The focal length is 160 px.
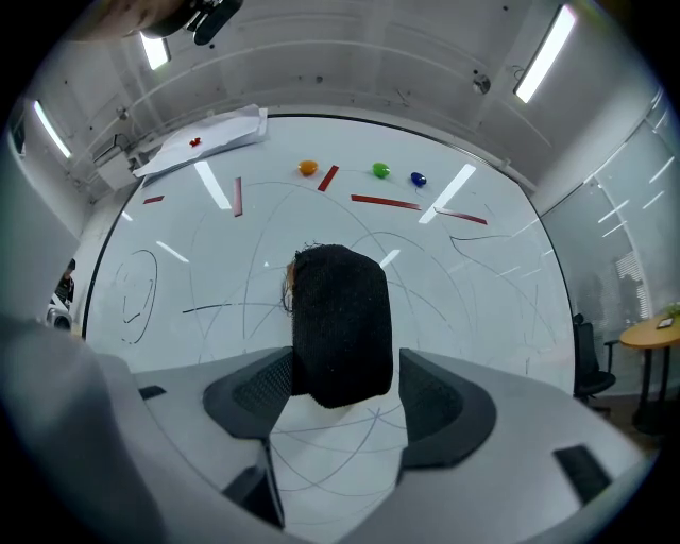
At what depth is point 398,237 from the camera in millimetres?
190

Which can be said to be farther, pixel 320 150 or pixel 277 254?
pixel 320 150

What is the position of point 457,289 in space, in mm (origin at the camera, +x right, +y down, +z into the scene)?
(145, 25, 174)

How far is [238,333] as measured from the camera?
13.0 centimetres

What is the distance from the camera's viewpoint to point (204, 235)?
16.0 centimetres

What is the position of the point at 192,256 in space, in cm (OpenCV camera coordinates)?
(-17.5, -1.6, 14.9)

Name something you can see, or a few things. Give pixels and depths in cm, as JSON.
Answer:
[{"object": "eraser", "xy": [340, 323], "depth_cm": 9.9}]

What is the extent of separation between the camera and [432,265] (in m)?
0.182

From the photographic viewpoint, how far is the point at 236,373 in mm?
62

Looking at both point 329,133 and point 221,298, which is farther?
point 329,133

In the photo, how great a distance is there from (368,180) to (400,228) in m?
0.095

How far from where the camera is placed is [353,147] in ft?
0.848

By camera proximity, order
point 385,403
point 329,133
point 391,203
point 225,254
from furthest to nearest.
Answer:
point 329,133, point 391,203, point 225,254, point 385,403

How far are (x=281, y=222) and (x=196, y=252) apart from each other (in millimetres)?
110

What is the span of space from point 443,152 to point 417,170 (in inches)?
7.23

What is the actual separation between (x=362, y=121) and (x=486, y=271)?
43.4cm

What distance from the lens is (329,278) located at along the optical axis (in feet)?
0.354

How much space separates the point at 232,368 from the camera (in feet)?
0.211
